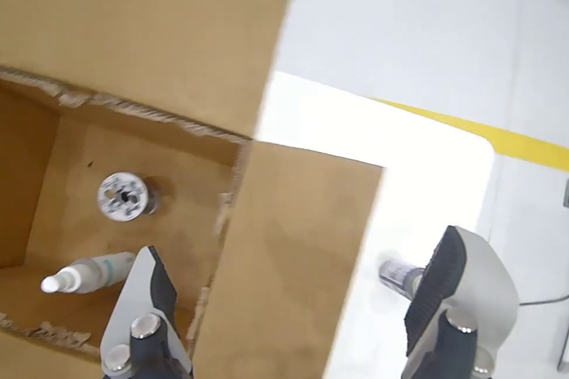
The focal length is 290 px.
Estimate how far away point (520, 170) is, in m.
1.087
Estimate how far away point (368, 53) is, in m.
1.029
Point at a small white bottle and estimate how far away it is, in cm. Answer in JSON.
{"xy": [87, 276], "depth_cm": 29.2}
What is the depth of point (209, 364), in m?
0.237
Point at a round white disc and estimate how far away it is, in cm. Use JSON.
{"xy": [122, 196], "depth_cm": 33.5}
